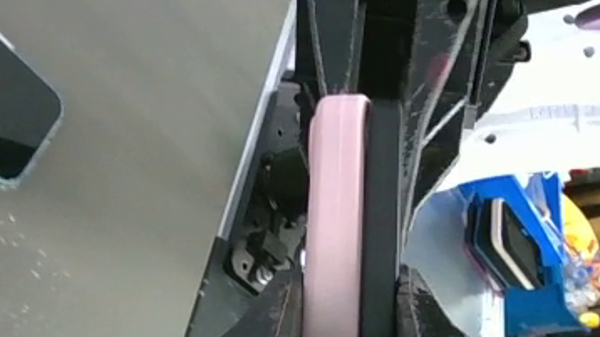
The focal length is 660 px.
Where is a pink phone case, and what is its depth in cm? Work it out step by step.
Location: (339, 124)
Endpoints: (304, 279), (359, 278)
Apparent span = sqrt((359 - 304)**2 + (279 - 278)**2) = 55 px
Real span ~ 1.1 cm
Depth = focal length * real span / apparent span = 660 * 1.1 / 55 = 13.2 cm
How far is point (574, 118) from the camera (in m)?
0.442
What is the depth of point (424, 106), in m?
0.200
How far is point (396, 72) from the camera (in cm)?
21.8
